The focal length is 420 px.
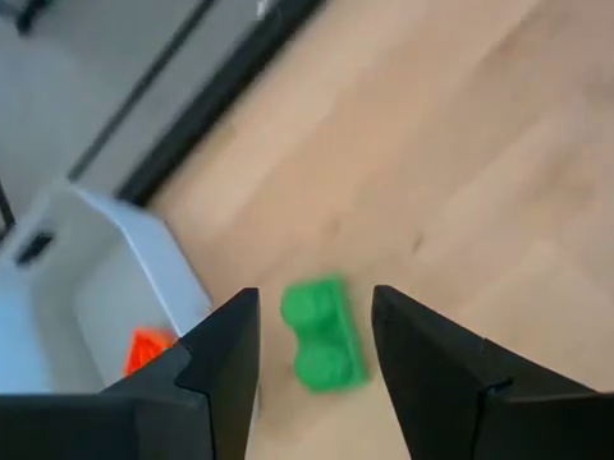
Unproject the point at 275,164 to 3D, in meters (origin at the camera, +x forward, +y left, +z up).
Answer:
(0.282, 0.022, 0.045)

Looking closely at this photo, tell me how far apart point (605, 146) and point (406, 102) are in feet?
0.335

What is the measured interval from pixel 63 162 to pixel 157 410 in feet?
6.401

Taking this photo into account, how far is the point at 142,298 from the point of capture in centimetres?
31.4

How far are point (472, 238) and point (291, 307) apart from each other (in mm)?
104

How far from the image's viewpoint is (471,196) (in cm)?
23.1

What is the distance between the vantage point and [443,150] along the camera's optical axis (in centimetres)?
24.0

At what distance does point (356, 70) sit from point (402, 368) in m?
0.225

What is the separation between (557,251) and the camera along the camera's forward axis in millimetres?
212

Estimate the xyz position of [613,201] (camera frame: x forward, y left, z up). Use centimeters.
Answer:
(20.6, -14.5, 1.4)

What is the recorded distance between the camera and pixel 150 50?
1561 millimetres

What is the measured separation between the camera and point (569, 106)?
21.9 centimetres

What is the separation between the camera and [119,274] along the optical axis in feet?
1.076

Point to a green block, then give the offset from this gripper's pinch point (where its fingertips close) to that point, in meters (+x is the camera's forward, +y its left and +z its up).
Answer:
[324,336], offset (0.114, -0.007, -0.037)

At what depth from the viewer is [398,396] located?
88 mm

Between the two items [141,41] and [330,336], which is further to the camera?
[141,41]

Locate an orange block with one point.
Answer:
(150, 348)

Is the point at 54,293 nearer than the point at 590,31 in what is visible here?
No

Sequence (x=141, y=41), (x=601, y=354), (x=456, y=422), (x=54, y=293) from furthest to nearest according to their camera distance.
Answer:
(x=141, y=41) > (x=54, y=293) > (x=601, y=354) > (x=456, y=422)
